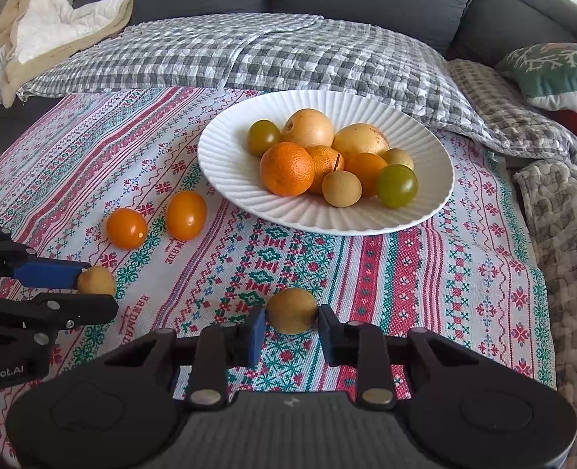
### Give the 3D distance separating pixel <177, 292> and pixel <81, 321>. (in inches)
approx 2.8 in

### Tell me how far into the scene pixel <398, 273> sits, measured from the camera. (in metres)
0.192 m or so.

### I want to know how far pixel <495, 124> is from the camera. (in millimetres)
It's roughly 311 mm from the lens.

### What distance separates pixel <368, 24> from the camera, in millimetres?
I'd say 589 mm.

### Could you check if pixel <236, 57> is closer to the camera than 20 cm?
nope

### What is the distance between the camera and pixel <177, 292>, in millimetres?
Close to 178 mm.

